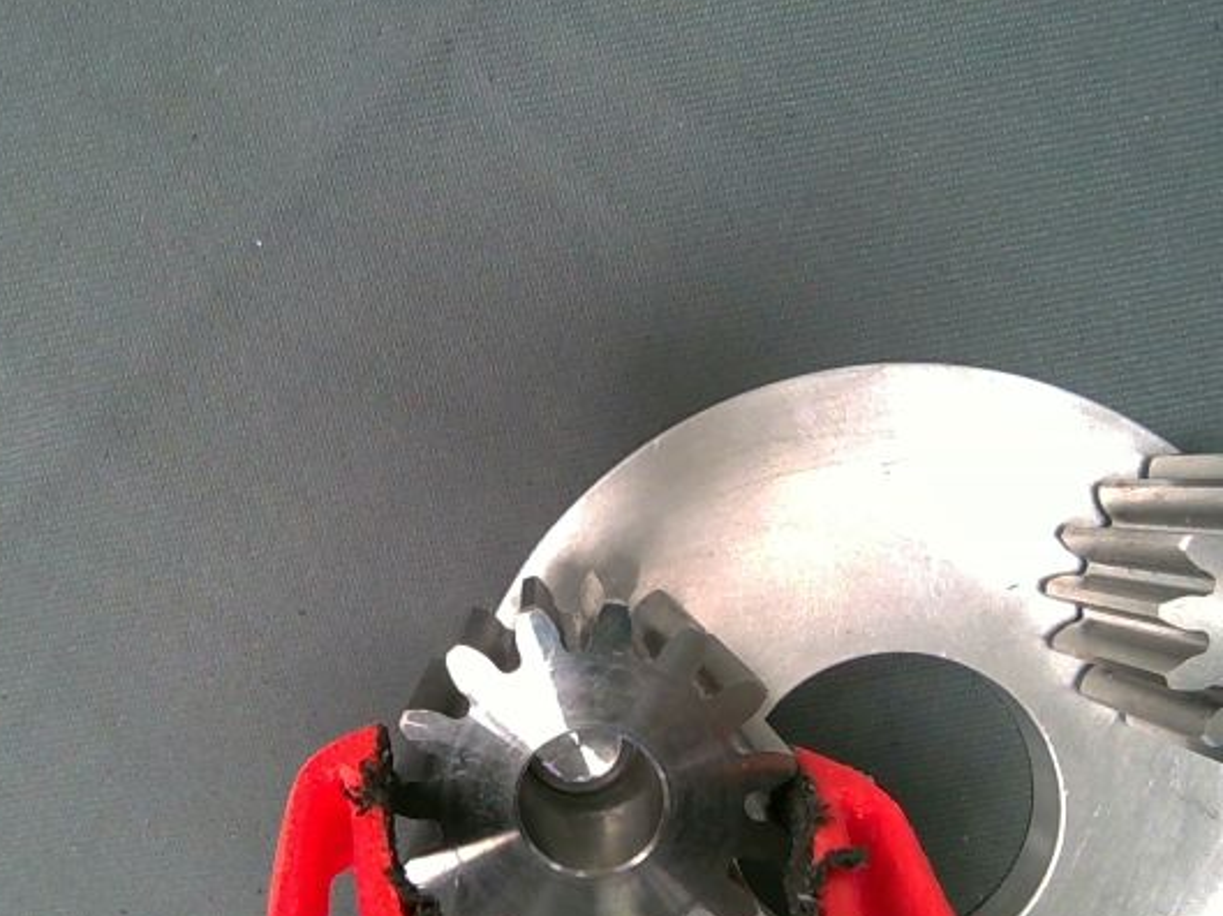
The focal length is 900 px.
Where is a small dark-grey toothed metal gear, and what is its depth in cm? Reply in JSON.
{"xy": [599, 771], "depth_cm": 9.3}
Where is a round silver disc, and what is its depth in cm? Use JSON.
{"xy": [856, 512], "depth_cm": 13.1}
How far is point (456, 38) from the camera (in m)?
0.14
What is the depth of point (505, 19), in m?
0.13
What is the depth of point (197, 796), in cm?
14.7
